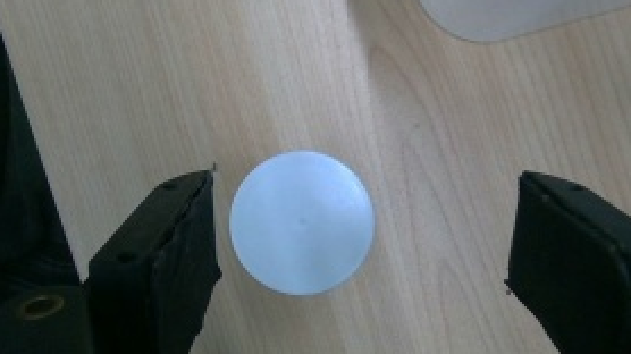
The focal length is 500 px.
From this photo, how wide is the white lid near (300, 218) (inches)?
About 1.6 inches.

